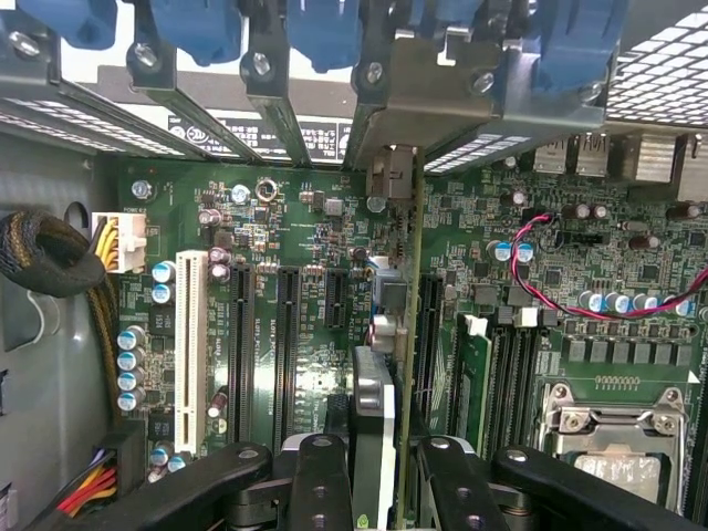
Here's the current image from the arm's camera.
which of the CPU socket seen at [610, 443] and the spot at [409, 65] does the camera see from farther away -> the CPU socket seen at [610, 443]
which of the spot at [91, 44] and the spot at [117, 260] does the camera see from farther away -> the spot at [117, 260]
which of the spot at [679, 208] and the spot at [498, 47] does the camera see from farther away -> the spot at [679, 208]
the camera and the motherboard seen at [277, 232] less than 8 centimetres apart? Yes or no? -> no
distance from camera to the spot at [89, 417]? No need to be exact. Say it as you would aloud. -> eighteen centimetres
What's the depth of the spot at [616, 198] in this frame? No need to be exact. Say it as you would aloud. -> twenty centimetres
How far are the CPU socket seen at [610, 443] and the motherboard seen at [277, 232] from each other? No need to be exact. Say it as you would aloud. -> eighteen centimetres
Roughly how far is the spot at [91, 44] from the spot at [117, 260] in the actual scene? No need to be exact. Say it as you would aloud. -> eleven centimetres
